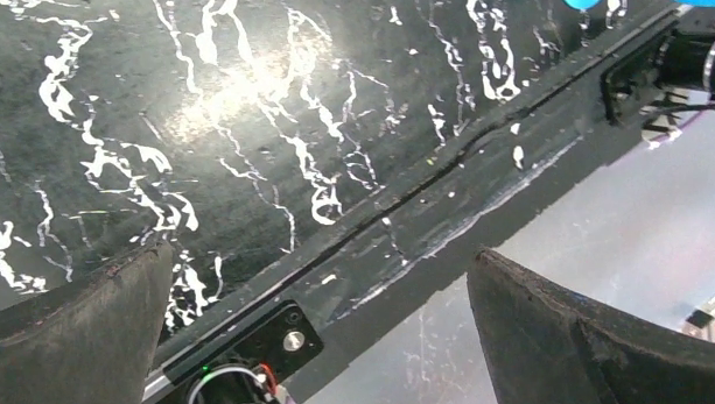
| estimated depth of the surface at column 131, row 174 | 357 mm |
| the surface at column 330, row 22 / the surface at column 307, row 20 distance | 20 mm |
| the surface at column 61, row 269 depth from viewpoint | 354 mm |
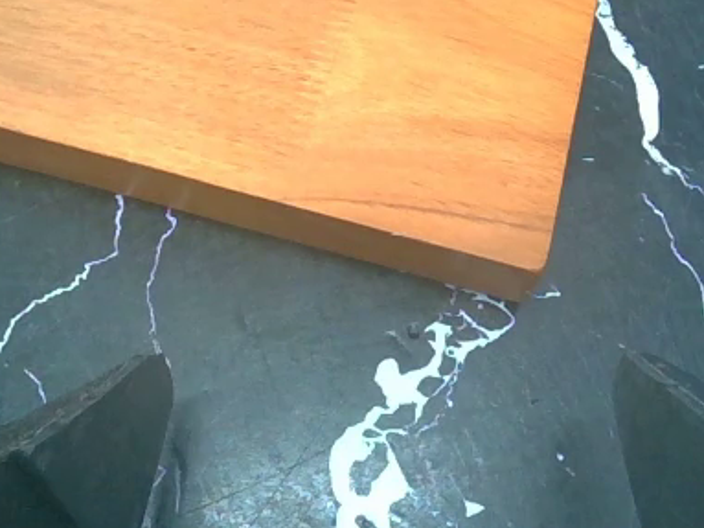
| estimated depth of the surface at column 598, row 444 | 170 mm |
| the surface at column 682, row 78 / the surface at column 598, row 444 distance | 105 mm |
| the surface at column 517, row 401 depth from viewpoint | 174 mm |
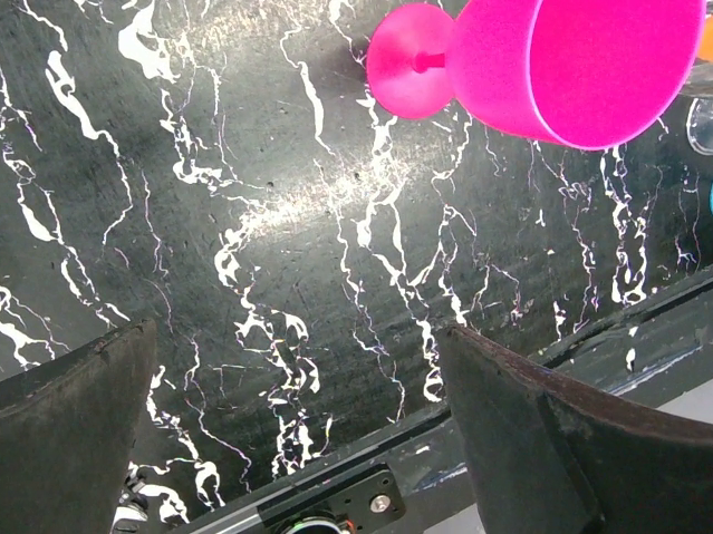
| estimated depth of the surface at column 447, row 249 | 404 mm |
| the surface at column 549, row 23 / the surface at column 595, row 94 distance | 49 mm |
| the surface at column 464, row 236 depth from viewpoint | 406 mm |
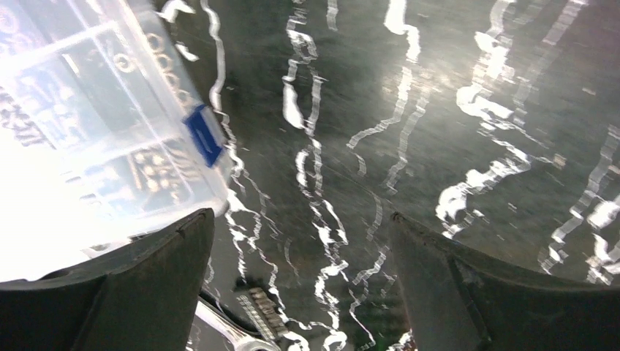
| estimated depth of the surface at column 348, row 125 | 187 mm |
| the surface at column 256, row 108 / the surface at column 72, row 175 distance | 142 mm |
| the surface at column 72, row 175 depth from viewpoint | 215 mm |
